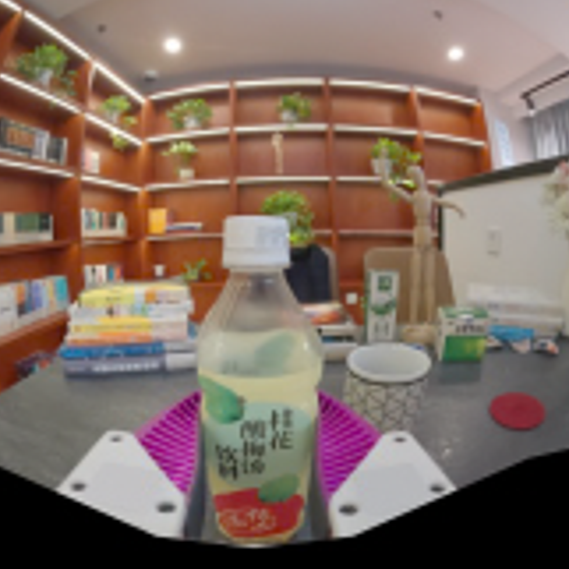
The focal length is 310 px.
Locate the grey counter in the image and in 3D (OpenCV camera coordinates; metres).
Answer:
(37, 422), at (-0.283, 0.170, 0.243)

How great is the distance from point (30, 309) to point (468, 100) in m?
3.863

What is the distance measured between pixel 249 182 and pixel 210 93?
946mm

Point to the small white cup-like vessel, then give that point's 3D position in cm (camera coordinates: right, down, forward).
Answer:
(390, 365), at (10.6, 8.1, 28.7)

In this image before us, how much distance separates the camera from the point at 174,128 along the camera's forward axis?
2422mm

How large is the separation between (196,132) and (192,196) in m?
0.573

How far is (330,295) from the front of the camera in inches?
42.24

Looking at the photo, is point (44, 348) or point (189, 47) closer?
point (44, 348)

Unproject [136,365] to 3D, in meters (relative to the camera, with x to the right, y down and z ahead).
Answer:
(-0.219, 0.125, 0.413)

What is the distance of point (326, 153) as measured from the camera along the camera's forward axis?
7.939 ft

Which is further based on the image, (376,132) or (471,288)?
(376,132)

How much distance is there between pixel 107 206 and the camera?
7.351ft

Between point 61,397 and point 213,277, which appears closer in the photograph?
point 61,397

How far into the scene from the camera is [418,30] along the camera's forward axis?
1.466 meters

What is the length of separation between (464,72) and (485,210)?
2044mm

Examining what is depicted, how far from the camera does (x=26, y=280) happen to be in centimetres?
129.4

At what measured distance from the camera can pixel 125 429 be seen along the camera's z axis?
0.278 m

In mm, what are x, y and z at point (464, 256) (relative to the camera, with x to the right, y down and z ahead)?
(802, -112, 1193)

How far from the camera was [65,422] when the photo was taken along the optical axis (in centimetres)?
26.2
